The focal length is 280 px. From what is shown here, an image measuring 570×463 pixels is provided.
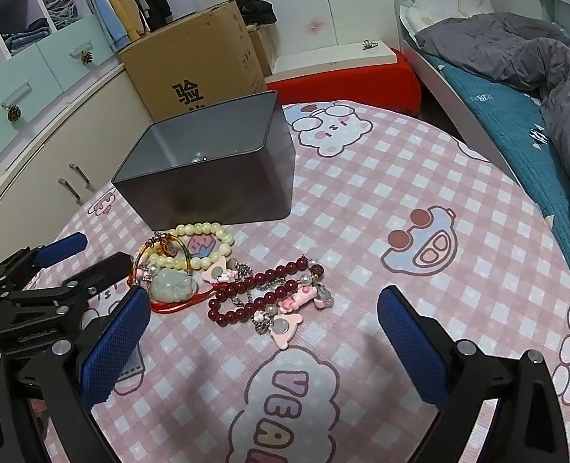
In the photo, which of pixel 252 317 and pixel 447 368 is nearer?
pixel 447 368

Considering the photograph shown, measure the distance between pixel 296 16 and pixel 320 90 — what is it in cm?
50.4

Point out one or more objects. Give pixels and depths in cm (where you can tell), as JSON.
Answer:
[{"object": "box", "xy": [214, 172], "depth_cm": 19.1}, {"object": "grey quilt", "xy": [563, 71]}]

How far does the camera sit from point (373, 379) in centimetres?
13.8

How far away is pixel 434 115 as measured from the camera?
1.347m

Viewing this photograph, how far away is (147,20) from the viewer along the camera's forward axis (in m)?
0.978

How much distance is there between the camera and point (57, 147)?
623 mm

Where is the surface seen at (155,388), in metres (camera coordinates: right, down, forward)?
(-0.086, 0.110, 0.159)

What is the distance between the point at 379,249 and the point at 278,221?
83 mm

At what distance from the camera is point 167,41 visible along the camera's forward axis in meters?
0.771

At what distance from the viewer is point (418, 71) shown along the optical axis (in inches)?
45.34

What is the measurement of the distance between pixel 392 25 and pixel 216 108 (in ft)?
5.143

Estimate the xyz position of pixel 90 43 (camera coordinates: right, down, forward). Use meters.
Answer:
(-0.776, -0.749, 0.753)

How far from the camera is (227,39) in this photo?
80.3 cm

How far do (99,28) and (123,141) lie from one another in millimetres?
559

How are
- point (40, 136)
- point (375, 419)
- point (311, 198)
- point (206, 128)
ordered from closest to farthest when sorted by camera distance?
point (375, 419)
point (311, 198)
point (206, 128)
point (40, 136)

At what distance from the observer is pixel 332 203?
0.224 meters

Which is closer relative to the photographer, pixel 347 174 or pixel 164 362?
pixel 164 362
